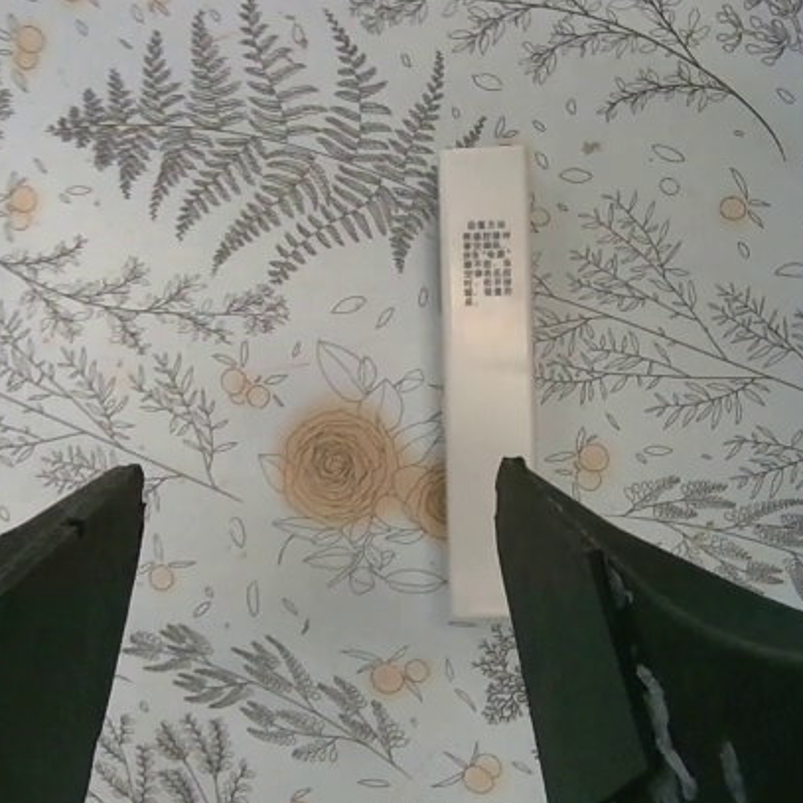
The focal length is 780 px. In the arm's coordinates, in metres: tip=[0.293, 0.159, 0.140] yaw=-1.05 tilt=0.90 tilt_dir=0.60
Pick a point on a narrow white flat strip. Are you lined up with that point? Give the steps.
Narrow white flat strip: at (488, 385)
Going straight down, the gripper lands at: (362, 446)
Gap right in the picture: about 0.042 m
Gap up in the picture: about 0.021 m
Picture right, in the arm's axes = (cos(yaw), sin(yaw)) = (cos(-1.05), sin(-1.05)) = (0.498, -0.867)
Picture up, in the arm's axes = (-sin(yaw), cos(yaw)) = (0.867, 0.498)
Move = gap right * picture right + gap up * picture up = 0.042 * (0.498, -0.867) + 0.021 * (0.867, 0.498) = (0.039, -0.026) m
New position = tip + move = (0.293, 0.159) + (0.039, -0.026) = (0.332, 0.133) m
Distance to move = sqrt(0.039^2 + (-0.026)^2) = 0.047 m
Lined up (within 0.02 m)? 0.047 >= 0.02, so no
